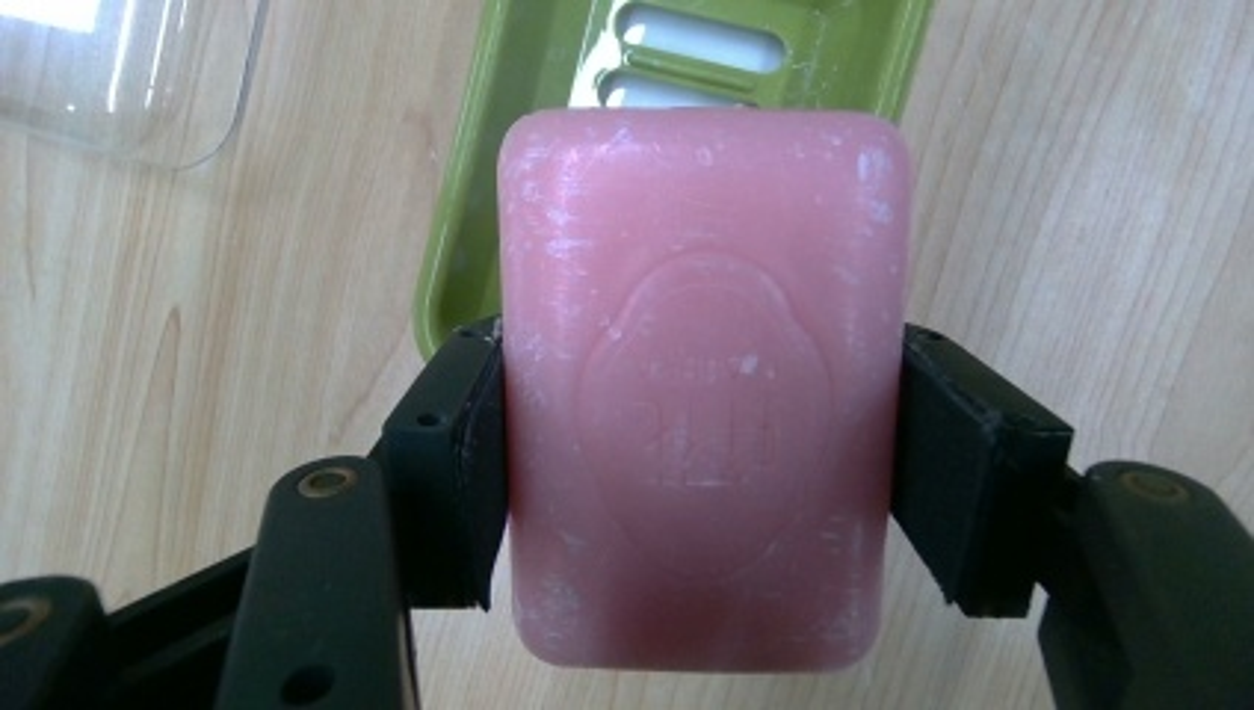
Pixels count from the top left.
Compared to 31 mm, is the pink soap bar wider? Yes
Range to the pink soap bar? Around 74 mm
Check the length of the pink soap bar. Around 72 mm
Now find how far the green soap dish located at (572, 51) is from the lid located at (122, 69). Around 135 mm
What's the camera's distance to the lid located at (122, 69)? Around 184 mm
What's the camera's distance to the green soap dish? Around 158 mm
